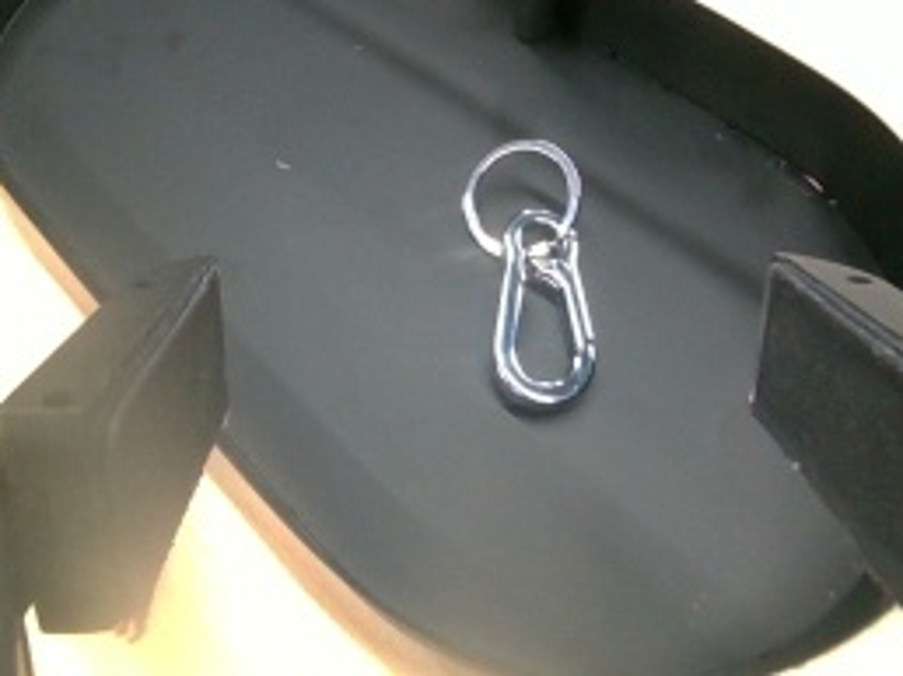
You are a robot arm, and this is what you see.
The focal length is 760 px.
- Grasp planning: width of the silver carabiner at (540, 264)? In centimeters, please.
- 2.0 cm
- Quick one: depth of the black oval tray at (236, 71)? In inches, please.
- 9.1 in
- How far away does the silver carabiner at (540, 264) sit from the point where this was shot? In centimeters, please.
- 18.5 cm
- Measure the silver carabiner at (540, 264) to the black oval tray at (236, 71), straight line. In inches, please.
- 4.5 in
